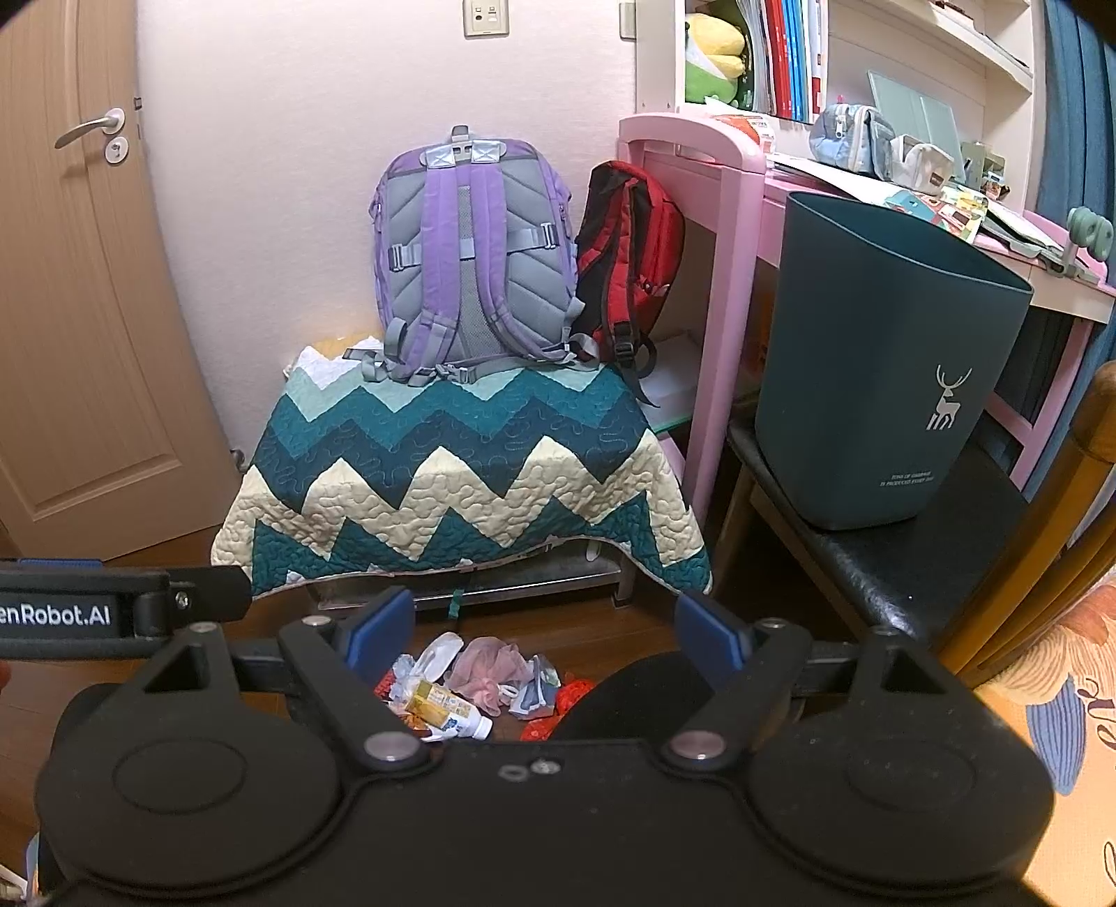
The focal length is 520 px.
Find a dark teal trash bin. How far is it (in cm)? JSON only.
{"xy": [897, 322], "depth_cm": 31.1}
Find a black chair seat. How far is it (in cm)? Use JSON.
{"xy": [908, 574], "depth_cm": 42.7}
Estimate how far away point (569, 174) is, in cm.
89.2
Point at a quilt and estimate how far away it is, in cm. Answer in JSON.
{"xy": [389, 480], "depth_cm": 66.0}
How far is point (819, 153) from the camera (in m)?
0.546
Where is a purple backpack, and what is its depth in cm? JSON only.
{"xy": [474, 237], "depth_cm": 79.3}
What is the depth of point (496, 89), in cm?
76.8
